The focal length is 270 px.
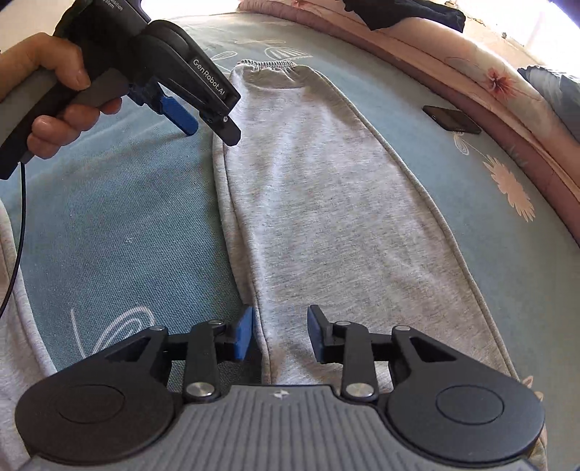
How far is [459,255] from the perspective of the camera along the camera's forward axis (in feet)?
0.74

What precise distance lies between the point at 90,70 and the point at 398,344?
20.8 centimetres

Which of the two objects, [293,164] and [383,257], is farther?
[293,164]

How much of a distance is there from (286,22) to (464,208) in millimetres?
804

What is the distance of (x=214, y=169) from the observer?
22.8 centimetres

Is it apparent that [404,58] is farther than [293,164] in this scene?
Yes

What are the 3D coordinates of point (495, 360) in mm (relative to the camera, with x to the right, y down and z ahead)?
(199, 102, 179)

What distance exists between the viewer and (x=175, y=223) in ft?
0.64

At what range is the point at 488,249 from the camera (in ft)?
0.82

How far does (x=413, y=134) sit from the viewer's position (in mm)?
340

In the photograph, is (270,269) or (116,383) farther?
(270,269)

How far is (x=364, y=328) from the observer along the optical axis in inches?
3.73

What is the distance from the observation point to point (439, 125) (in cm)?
39.5

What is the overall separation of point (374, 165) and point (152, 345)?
26.7 centimetres

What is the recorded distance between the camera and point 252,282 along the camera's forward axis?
0.18 metres

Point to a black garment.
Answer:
(405, 14)

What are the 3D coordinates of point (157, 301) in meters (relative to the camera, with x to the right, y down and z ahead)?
(-0.084, 0.034, 0.165)

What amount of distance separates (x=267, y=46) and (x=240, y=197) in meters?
0.45
